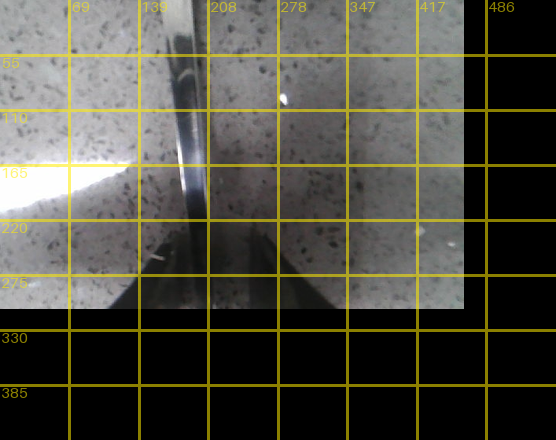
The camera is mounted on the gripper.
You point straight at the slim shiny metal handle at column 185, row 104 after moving 0.4 inches to the left and 1.9 inches up.
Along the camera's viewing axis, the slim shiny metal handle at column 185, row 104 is 4.5 inches out.
